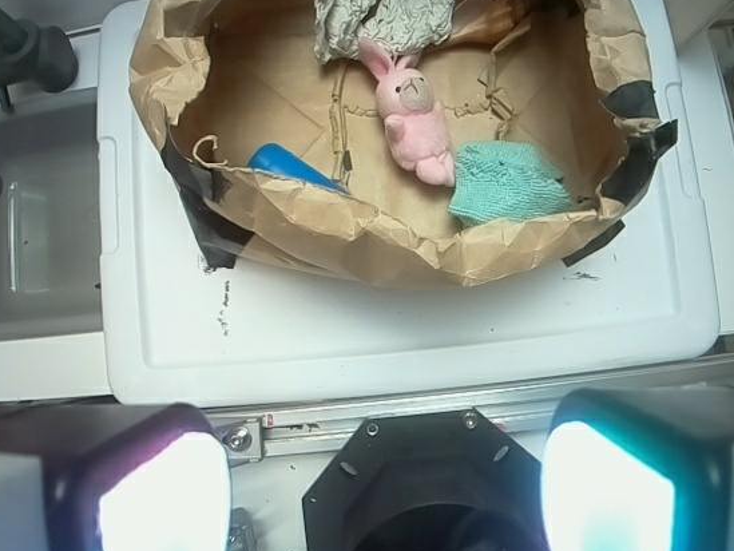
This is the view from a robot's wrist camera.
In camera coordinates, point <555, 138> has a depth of twenty-nine centimetres.
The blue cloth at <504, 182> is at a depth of twenty-six centimetres.
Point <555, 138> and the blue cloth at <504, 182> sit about seven centimetres from each other.
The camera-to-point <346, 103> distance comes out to thirty centimetres.
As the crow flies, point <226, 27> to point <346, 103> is ten centimetres.
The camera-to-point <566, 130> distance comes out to twenty-nine centimetres.
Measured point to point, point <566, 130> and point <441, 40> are ten centimetres apart.
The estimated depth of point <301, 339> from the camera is thirty centimetres.
